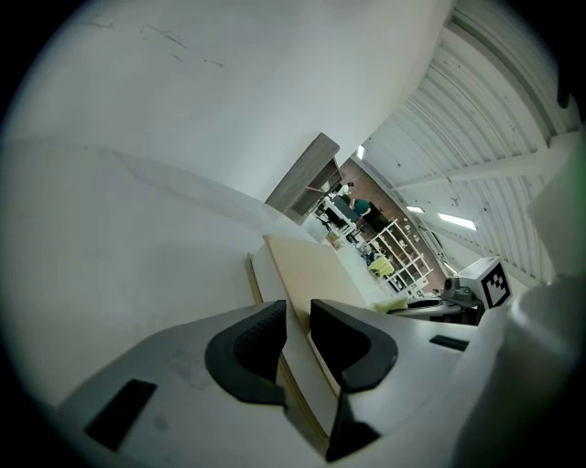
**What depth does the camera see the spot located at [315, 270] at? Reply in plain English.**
The depth of the spot located at [315, 270] is 16 centimetres.

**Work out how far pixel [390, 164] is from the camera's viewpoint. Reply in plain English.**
The depth of pixel [390, 164] is 318 centimetres.

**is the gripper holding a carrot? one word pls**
No

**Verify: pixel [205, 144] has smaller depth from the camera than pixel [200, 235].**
No

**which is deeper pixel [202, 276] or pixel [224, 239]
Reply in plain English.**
Of the two, pixel [202, 276] and pixel [224, 239], the farther is pixel [224, 239].

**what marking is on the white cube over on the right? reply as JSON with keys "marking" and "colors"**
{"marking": "square fiducial tag", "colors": ["black", "white"]}

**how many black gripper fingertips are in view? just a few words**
two fingertips

